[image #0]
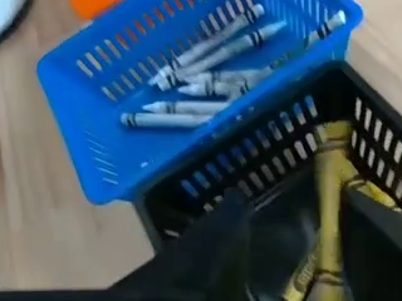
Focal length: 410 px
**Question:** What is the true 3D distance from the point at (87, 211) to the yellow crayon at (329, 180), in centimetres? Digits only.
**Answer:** 14.9

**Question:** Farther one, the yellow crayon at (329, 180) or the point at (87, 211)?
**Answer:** point at (87, 211)

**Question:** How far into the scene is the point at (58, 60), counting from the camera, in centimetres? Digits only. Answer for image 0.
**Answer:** 25.1

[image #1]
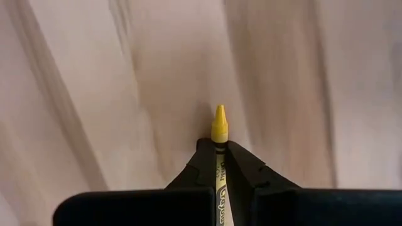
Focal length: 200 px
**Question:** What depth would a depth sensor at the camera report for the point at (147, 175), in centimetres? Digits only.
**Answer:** 11.8

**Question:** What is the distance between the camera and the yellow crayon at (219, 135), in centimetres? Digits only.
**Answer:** 10.1

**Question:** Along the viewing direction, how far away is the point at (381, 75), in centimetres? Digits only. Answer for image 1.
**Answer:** 9.8

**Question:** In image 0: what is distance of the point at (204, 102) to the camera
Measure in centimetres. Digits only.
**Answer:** 25.4

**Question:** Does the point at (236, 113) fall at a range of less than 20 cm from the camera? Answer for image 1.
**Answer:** Yes.

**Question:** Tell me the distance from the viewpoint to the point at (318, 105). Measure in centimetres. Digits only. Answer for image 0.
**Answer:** 18.8

